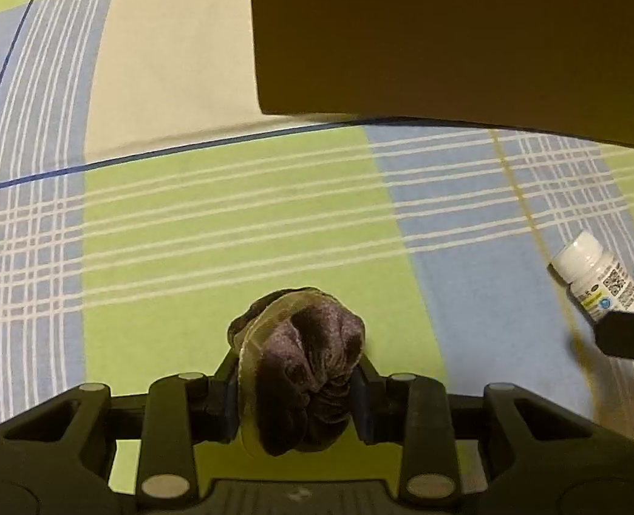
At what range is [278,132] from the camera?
221mm

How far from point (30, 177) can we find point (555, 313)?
0.27 metres

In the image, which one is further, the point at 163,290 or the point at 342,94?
the point at 342,94

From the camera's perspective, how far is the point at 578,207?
0.22 metres

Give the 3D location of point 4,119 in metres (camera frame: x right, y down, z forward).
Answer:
(-0.185, -0.081, 0.214)

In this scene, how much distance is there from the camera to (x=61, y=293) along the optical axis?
18.2 cm

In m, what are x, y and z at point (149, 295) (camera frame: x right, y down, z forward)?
(-0.072, 0.016, 0.185)

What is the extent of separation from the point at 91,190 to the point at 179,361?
97 mm

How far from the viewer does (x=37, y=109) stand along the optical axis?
21.8cm

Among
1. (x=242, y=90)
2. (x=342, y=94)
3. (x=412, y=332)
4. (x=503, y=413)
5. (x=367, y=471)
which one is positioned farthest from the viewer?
(x=242, y=90)

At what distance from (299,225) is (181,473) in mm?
148

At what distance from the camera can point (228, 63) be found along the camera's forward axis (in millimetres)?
236

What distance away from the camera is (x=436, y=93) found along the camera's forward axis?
206 mm

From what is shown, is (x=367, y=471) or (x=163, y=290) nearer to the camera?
(x=367, y=471)

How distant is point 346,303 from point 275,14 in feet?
0.40

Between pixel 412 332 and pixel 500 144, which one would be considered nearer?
pixel 412 332

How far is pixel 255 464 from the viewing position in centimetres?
15.7

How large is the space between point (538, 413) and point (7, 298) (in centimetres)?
21.5

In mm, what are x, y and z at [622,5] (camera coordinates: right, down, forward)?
(132, -106, 138)

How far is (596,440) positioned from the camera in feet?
0.22

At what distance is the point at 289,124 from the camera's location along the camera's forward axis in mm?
224

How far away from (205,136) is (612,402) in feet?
0.79

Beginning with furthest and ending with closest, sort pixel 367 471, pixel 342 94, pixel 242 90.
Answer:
pixel 242 90 → pixel 342 94 → pixel 367 471
